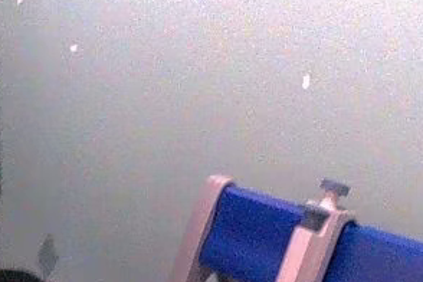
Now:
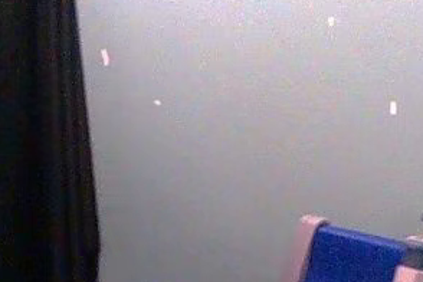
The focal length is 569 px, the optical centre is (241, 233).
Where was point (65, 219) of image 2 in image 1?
out of view
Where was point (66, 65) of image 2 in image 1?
out of view
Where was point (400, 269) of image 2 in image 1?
[297, 230]
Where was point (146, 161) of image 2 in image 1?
[55, 107]
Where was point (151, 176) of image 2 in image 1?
[60, 123]
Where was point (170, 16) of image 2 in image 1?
out of view
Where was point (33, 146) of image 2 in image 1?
out of view
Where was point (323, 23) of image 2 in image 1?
out of view
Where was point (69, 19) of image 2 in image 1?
out of view
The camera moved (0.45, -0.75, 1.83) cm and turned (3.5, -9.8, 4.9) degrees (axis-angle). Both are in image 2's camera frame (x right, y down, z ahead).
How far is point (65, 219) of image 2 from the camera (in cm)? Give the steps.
Match in image 1: out of view, so can't triangulate
Estimated depth ≈ 105.6 cm
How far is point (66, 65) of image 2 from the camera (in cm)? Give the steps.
Match in image 1: out of view, so can't triangulate
Estimated depth ≈ 103.5 cm
